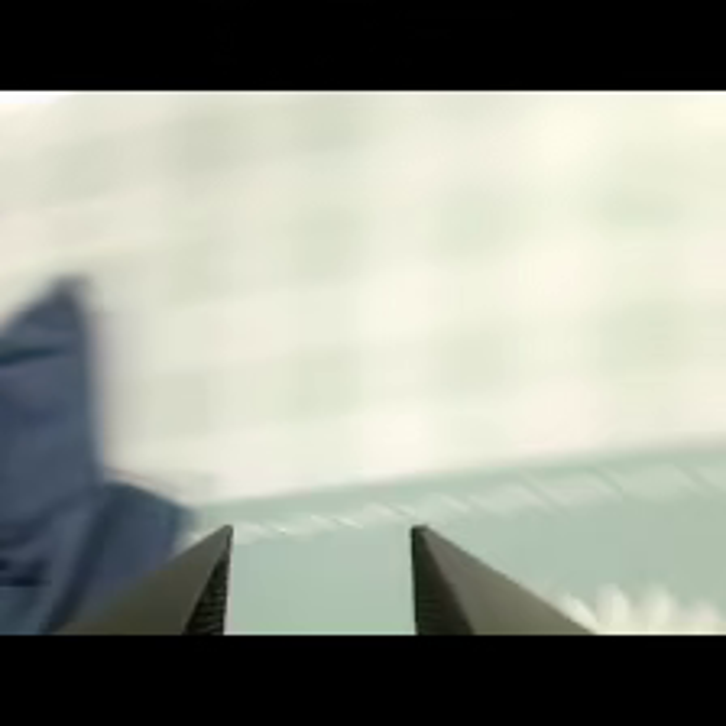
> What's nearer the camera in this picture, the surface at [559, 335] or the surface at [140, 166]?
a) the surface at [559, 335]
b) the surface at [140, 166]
a
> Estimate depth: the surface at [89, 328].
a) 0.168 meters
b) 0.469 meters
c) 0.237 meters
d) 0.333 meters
b
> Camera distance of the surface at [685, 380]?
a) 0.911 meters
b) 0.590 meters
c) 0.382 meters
c
